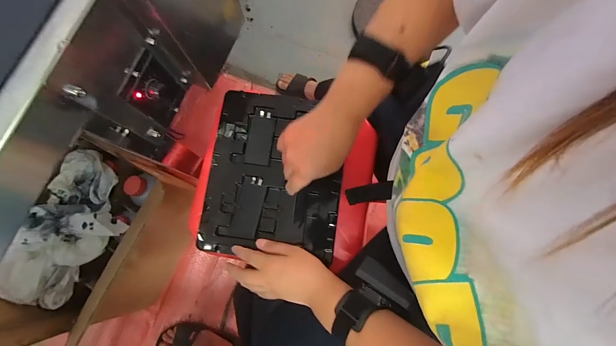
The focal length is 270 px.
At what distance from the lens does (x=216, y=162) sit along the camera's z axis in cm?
46.4

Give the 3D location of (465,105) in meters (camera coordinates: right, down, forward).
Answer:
(0.131, -0.056, 0.227)

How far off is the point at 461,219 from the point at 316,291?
0.201 m

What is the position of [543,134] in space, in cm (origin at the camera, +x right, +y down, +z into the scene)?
(12.8, -2.1, 14.8)

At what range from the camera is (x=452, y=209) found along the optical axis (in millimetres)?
206

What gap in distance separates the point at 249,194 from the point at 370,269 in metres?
0.228

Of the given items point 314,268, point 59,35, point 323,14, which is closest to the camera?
point 59,35

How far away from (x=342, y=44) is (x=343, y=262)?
932mm

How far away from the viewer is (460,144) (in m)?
0.194

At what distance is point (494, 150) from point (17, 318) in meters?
0.889

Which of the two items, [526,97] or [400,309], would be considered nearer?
[526,97]

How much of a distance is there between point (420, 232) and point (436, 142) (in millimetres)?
83

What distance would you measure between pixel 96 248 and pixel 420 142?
76.3 cm

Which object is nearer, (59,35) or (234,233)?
(59,35)

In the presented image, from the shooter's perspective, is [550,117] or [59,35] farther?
[59,35]

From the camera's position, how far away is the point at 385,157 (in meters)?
0.510

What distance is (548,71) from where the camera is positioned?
0.477ft

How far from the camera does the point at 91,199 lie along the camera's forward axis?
67.7 cm

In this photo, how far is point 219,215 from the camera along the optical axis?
1.478 feet

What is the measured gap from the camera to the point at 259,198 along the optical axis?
0.457m

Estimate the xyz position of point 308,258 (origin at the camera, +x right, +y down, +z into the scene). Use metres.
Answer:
(0.000, 0.115, 0.367)

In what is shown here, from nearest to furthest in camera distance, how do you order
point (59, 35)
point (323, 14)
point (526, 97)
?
point (526, 97), point (59, 35), point (323, 14)

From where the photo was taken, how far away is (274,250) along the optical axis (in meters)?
0.389
